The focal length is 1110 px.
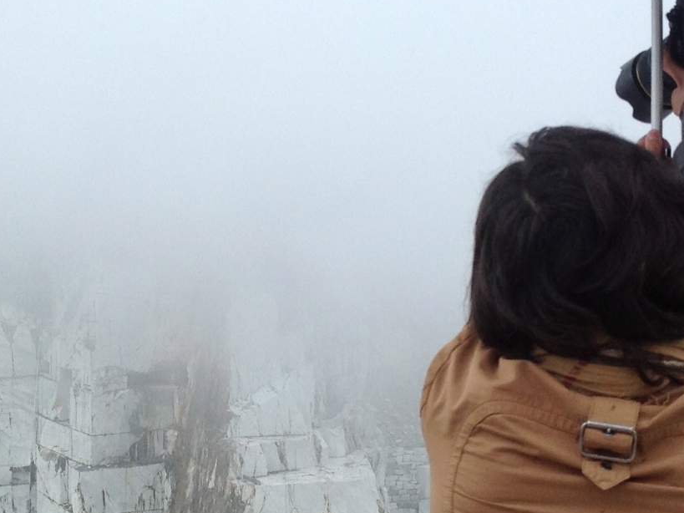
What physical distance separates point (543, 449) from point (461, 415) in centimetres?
6

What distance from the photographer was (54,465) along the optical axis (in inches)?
324

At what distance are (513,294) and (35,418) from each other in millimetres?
8280

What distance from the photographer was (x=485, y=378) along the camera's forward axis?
0.69 metres

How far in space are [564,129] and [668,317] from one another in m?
0.14

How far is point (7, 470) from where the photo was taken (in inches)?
333

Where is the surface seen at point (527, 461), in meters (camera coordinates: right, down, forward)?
(0.11, 0.12, 0.67)

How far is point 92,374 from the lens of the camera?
26.5 ft

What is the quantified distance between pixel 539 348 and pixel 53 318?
8.05 meters

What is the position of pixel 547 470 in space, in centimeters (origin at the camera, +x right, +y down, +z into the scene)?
(12, 13, 66)

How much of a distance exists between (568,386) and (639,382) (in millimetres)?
44

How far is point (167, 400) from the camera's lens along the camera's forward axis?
814 centimetres

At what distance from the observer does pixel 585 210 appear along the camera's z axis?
70 centimetres

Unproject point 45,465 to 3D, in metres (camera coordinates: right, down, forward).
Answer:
(-2.26, 1.60, 8.33)

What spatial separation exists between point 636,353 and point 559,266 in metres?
0.07

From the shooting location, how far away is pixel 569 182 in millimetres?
706

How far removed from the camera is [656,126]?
3.46 ft

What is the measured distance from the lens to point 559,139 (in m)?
0.73
